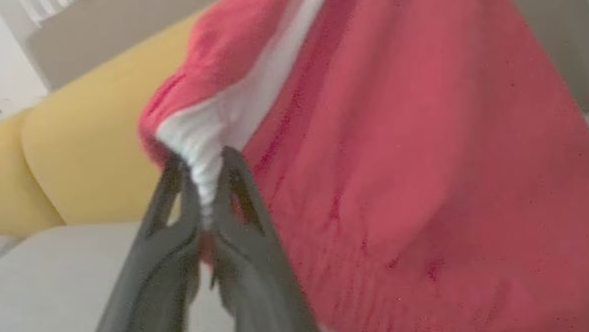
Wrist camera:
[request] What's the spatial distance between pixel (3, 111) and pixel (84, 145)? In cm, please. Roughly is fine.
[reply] 109 centimeters
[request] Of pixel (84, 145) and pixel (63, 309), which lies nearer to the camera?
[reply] Pixel (63, 309)
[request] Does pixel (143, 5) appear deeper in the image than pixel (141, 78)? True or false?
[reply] True
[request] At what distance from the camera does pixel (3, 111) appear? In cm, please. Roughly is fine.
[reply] 190 centimeters
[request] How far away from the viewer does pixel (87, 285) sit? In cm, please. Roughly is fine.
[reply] 81 centimeters
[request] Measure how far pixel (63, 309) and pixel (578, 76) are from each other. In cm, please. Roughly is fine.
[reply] 92 centimeters
